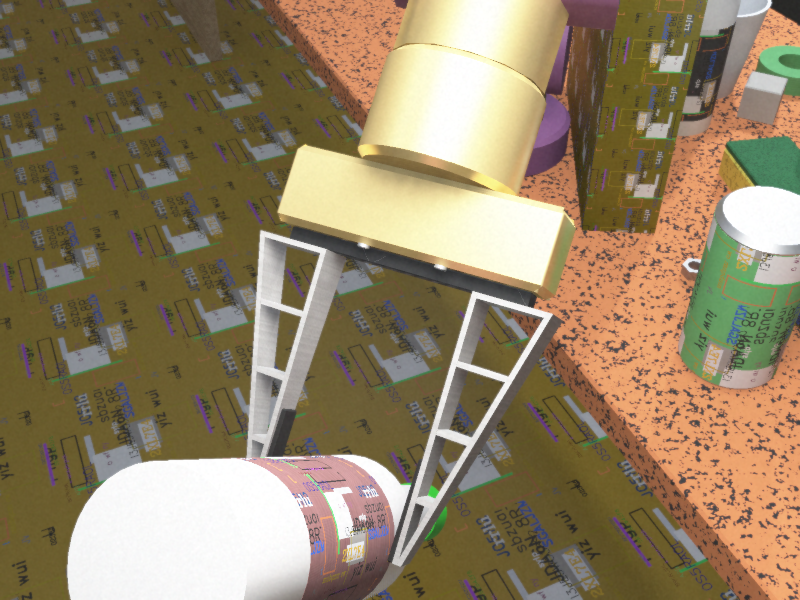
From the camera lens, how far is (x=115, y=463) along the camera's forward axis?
5.420ft

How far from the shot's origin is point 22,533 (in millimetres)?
1544

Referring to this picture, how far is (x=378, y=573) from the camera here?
35.2 centimetres

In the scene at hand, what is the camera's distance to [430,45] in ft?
1.154

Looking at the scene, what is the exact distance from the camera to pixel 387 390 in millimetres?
1780

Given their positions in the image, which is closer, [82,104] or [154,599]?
[154,599]

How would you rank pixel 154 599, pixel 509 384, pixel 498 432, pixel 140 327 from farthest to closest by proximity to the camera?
1. pixel 140 327
2. pixel 498 432
3. pixel 509 384
4. pixel 154 599

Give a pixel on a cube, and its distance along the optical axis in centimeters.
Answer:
(762, 98), 84.9 centimeters

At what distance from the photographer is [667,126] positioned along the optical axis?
675 mm

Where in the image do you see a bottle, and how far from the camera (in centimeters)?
[241, 530], 25.7 centimeters

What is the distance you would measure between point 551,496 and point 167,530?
4.587ft

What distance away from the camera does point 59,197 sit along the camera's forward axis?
225.2 centimetres

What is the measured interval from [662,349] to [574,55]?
13.24 inches

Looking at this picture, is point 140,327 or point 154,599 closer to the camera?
point 154,599

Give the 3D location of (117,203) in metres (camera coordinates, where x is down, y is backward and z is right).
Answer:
(-0.231, -2.233, -0.677)

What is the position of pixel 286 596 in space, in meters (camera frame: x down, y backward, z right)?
(0.089, -0.279, -0.034)

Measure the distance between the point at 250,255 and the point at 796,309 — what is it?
1.622m

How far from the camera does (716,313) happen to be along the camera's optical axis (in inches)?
22.91

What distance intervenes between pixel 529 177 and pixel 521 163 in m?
0.446
